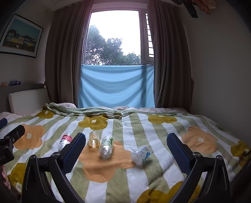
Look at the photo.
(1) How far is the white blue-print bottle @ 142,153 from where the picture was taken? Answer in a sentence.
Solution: The white blue-print bottle @ 142,153 sits about 0.35 m away.
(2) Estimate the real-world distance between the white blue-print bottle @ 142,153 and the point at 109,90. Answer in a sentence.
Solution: My estimate is 1.09 m.
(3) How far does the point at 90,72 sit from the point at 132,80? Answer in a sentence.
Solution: My estimate is 0.59 m.
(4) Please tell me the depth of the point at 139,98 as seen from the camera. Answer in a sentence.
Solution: It's roughly 1.38 m from the lens.
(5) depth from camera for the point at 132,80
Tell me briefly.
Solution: Roughly 1.31 m.
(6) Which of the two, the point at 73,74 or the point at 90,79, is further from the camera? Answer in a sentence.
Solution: That's the point at 90,79.
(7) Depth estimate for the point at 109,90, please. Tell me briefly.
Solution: 1.31 m.
